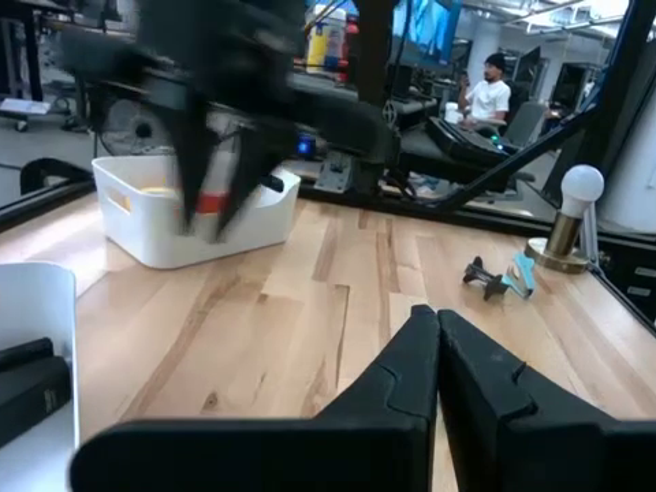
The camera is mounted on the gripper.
### Left of the end effector or right of it, where's the stapler near <10, 390>?
left

